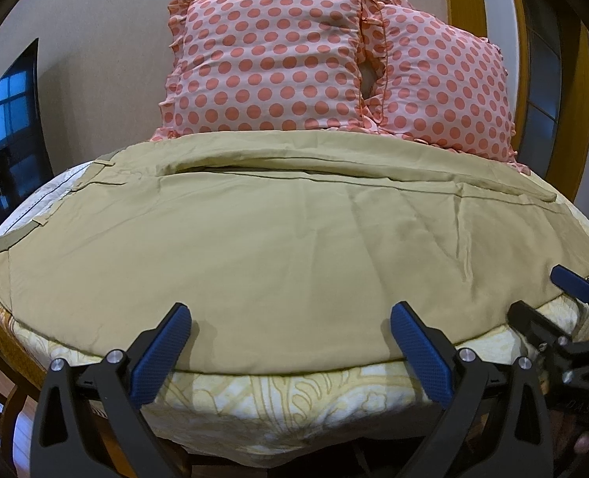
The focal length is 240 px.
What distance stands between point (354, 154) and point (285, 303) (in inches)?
10.08

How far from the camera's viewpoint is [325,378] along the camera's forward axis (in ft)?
0.29

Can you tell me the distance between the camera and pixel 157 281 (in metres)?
0.13

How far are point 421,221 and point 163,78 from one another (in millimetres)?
686

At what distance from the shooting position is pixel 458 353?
0.06 metres

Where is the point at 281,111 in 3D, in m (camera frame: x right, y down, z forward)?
(-0.025, -0.247, 0.422)

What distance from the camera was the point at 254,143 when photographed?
1.037ft

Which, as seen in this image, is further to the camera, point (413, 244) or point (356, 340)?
point (413, 244)

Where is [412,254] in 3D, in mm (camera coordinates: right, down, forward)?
(79, 10, 148)

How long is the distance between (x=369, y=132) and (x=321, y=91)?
4.96 inches

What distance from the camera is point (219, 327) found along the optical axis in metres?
0.11

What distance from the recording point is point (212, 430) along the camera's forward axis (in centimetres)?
8.0

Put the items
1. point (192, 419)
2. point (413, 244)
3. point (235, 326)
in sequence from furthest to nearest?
1. point (413, 244)
2. point (235, 326)
3. point (192, 419)

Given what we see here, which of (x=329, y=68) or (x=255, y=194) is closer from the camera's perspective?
(x=255, y=194)

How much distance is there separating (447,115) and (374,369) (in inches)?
20.74

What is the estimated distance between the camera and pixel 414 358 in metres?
0.08

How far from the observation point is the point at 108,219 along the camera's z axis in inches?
7.31

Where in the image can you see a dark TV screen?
(10, 127)
